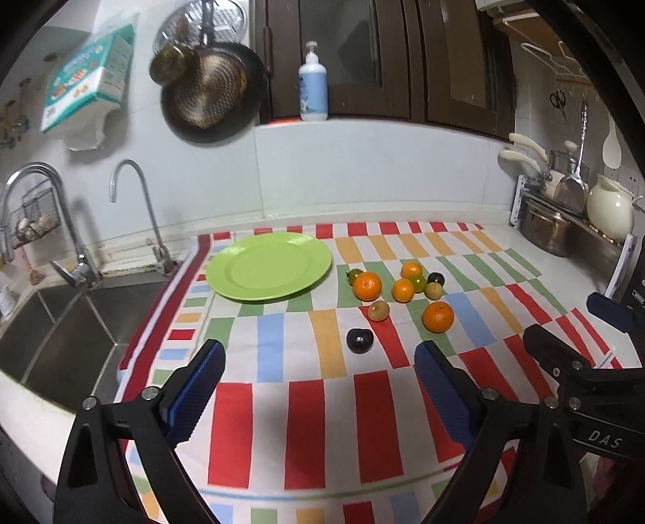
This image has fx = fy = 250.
Operator: Please check if the plum's width goes beyond 2 cm.
Robot: yes
Operator: What is the depth value of the plum? Measure in centimeters. Number only.
Robot: 26.3
